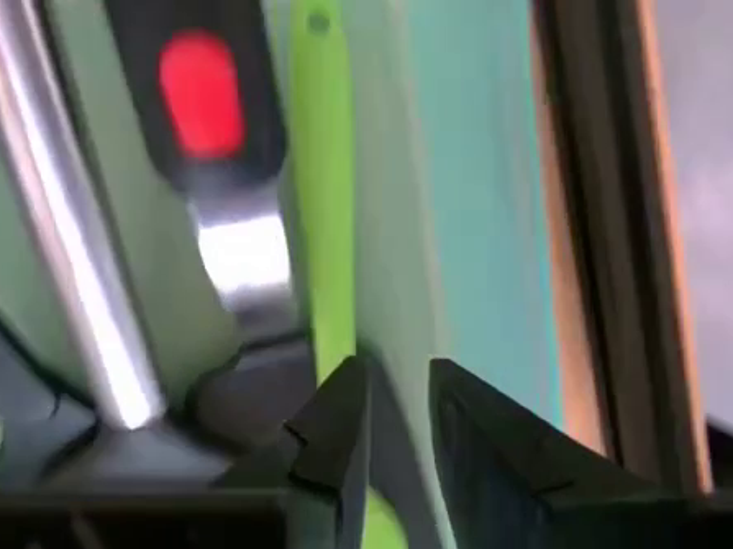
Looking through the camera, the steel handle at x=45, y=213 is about 11 centimeters away.
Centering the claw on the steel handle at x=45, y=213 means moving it 7 centimeters to the left and 3 centimeters up.
